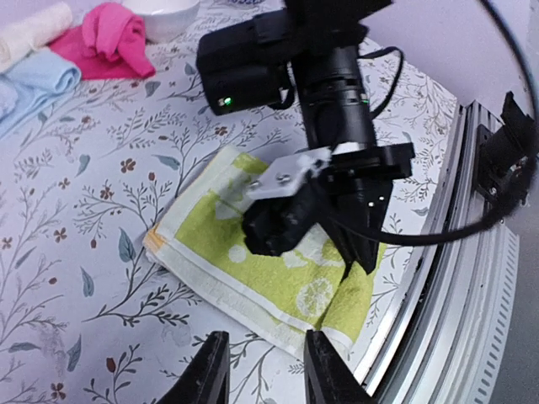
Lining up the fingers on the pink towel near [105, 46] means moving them 184 mm to the left and 131 mm up.
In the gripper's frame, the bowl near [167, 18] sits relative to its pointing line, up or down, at 168 mm up.
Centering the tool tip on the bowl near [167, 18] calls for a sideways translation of 136 mm to the left.
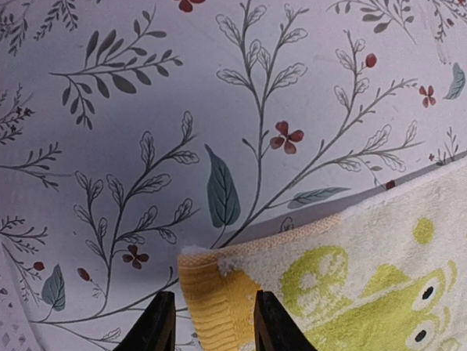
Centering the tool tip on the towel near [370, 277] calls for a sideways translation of 80 mm to the right.
